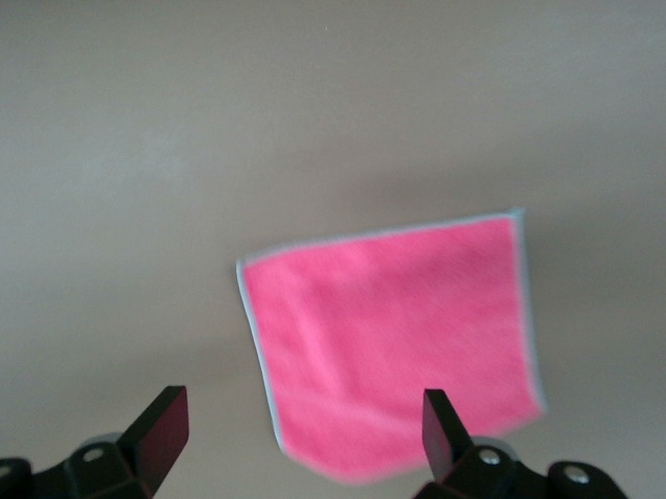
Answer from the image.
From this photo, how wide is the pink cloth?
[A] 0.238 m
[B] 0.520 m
[A] 0.238 m

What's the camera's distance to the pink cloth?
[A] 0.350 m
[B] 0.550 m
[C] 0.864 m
[A] 0.350 m

